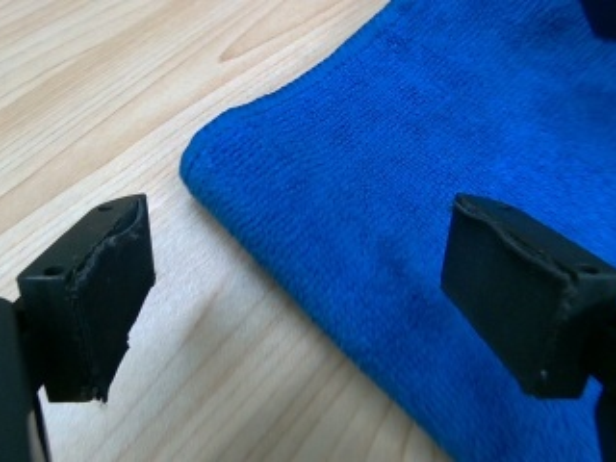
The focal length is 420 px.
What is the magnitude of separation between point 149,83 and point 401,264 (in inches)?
4.48

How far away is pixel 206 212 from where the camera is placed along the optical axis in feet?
0.433

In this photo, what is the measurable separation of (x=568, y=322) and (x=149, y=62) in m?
0.156

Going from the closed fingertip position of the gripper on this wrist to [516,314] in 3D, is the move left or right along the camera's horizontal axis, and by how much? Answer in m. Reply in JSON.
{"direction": "right", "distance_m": 0.039}

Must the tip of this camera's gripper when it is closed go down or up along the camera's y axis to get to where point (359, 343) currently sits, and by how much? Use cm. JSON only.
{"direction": "down", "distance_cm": 2.8}

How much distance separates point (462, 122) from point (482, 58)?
0.099ft

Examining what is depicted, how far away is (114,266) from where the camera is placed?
0.078m

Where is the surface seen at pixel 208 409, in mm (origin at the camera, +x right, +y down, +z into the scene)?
(-27, 48, 109)

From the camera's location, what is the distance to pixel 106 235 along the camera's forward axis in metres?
0.077

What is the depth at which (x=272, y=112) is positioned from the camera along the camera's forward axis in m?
0.125

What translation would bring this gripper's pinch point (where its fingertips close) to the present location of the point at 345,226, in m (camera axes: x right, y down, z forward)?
(0.010, -0.003, -0.001)

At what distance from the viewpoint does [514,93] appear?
152mm

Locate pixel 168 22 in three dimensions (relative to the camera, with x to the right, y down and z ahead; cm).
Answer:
(-5.7, -8.5, 16.5)

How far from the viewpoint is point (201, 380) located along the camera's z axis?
112mm

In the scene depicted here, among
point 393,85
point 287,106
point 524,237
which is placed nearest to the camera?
point 524,237

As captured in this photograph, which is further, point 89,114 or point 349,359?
point 89,114

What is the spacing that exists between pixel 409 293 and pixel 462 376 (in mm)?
22

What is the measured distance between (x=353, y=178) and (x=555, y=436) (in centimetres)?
7.7

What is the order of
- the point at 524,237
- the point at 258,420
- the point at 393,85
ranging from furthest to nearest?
the point at 393,85
the point at 258,420
the point at 524,237

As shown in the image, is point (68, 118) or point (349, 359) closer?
point (349, 359)

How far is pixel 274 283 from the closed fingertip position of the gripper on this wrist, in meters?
0.021

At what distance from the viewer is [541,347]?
3.00 inches

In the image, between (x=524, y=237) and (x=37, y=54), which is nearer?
(x=524, y=237)

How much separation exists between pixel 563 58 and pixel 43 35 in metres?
0.200

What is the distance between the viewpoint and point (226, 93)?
0.498 ft

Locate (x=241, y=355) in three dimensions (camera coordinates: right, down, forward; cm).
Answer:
(-1.9, 3.5, 11.5)

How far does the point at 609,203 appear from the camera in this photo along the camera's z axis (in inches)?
5.39
